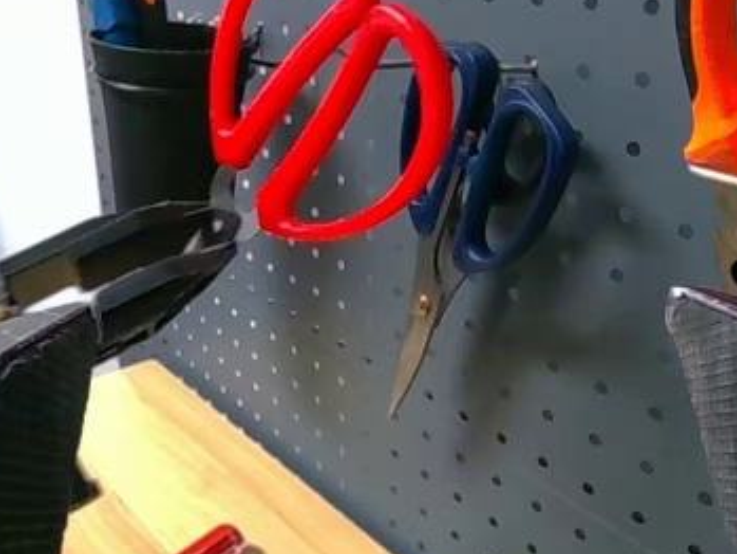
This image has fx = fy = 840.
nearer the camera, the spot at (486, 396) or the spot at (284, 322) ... the spot at (486, 396)
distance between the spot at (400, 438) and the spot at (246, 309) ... 0.164 m
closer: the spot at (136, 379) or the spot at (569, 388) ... the spot at (569, 388)
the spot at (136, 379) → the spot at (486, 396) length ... 0.359 m
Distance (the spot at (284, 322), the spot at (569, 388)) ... 0.229 m
